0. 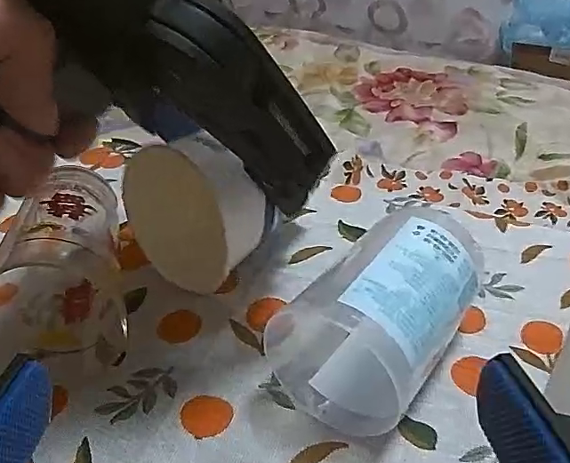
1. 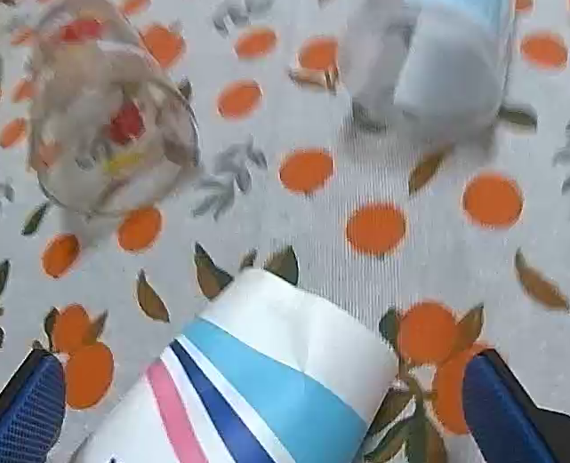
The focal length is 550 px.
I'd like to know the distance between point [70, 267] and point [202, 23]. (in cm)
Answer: Roughly 14.6 cm.
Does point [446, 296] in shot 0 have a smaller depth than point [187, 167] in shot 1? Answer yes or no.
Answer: Yes.
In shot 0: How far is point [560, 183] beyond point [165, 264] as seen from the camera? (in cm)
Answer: Roughly 54.4 cm.
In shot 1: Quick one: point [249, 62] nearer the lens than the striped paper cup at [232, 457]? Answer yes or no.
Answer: No.
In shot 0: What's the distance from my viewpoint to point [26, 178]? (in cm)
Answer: Roughly 14.9 cm.
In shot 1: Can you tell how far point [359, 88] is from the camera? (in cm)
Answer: Roughly 21.4 cm.
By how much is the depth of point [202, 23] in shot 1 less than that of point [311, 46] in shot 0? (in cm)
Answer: 108.2 cm.
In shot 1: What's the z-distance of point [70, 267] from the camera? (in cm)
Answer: Roughly 22.3 cm.
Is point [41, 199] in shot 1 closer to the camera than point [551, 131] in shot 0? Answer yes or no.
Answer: Yes.
